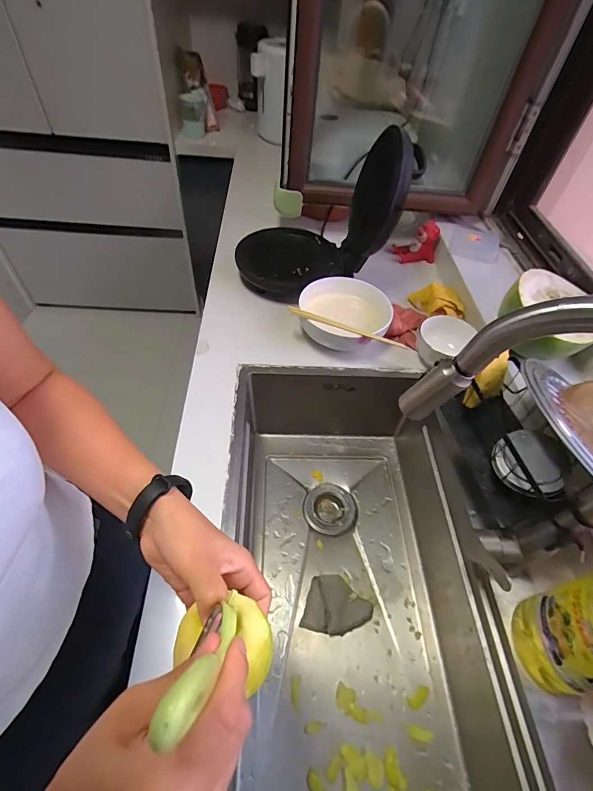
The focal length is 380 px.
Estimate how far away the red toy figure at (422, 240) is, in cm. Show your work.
Edges: (391, 245), (437, 245)
True size ≈ 12.9 cm
Apparent size = 437 − 391 = 46 px
Distance = focal length × true size ÷ apparent size = 380 × 12.9 ÷ 46 = 106.6 cm
